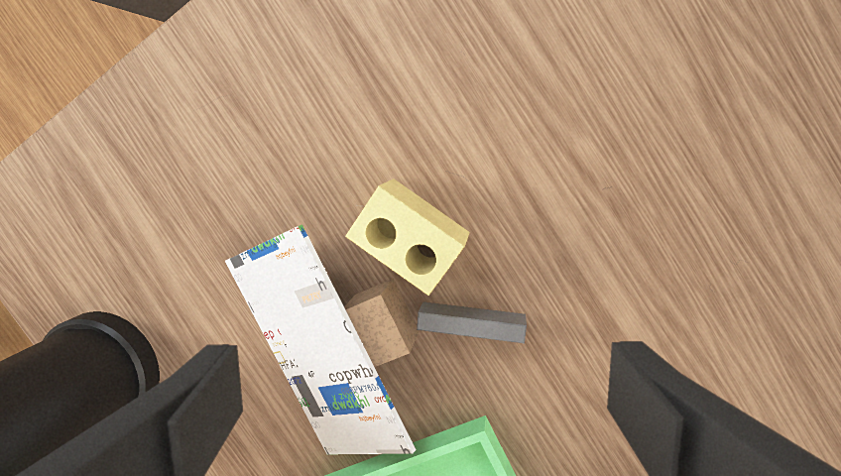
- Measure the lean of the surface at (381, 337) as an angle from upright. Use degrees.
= 90
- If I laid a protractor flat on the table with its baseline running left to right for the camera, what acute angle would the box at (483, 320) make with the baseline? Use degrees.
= 4
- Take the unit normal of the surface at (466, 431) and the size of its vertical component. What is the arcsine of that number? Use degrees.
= 1
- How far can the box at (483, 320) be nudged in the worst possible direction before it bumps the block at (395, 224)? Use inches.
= 0.7
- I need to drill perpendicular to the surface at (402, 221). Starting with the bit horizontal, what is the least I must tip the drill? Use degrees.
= 90
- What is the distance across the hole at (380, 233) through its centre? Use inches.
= 0.7
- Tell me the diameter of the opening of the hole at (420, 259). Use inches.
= 0.7
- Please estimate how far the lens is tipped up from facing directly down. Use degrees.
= 15
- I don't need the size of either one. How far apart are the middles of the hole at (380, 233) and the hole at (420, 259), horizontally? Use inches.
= 1.1
